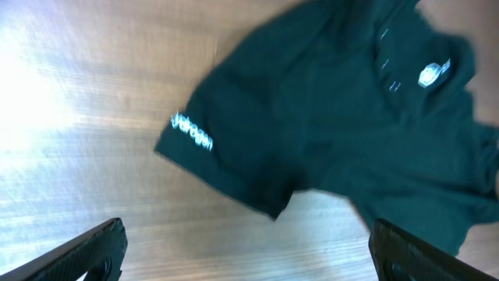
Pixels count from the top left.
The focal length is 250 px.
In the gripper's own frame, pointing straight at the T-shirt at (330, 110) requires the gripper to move down.
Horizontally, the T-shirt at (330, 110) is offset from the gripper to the right.
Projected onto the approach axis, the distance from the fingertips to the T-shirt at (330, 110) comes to 22.9 centimeters.
